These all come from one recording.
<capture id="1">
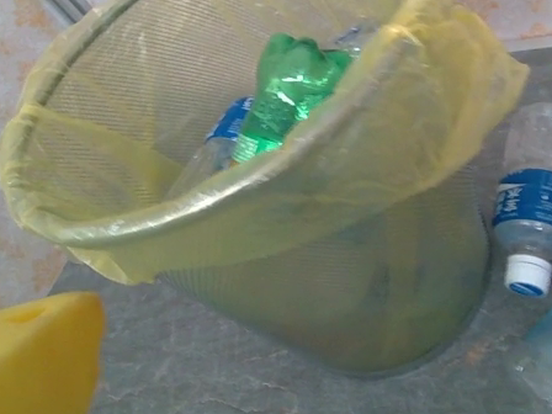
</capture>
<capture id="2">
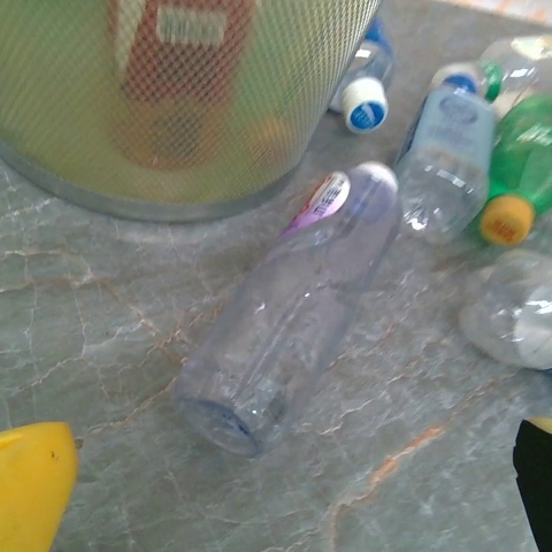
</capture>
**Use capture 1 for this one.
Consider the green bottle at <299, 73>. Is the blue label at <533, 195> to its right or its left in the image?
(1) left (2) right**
(2) right

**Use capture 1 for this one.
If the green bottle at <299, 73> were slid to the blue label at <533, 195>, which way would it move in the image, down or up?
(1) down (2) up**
(1) down

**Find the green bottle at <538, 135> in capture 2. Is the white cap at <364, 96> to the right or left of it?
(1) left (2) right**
(1) left

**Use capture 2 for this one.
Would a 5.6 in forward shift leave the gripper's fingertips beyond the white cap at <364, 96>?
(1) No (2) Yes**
(1) No

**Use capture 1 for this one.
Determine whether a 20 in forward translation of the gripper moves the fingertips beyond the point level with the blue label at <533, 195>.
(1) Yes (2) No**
(1) Yes

